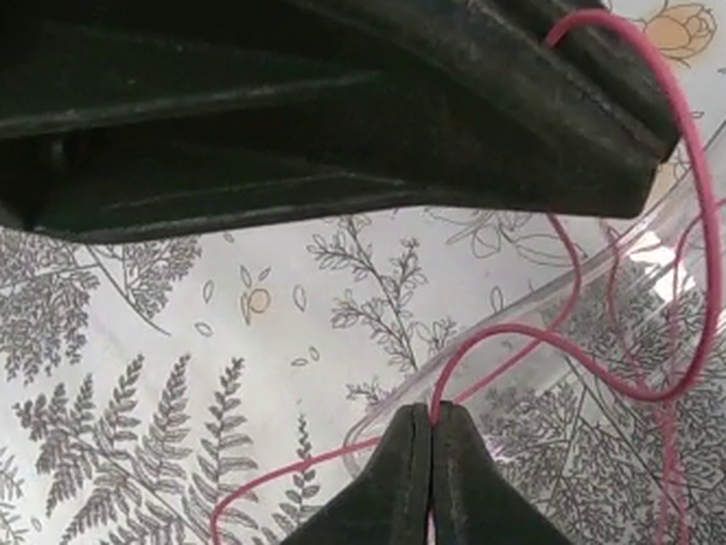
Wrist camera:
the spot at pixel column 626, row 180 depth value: 3.9 inches
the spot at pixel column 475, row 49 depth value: 3.3 inches
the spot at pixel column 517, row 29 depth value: 3.4 inches
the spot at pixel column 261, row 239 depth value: 10.9 inches
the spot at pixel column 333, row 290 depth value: 10.3 inches
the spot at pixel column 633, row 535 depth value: 8.4 inches
